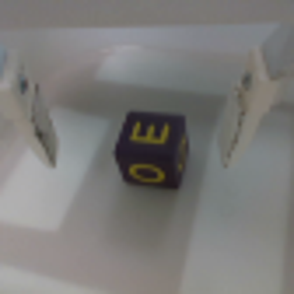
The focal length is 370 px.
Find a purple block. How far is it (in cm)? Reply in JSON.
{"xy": [148, 152], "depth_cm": 20.0}
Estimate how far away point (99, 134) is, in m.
0.255
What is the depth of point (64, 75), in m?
0.294
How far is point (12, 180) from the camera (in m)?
0.242
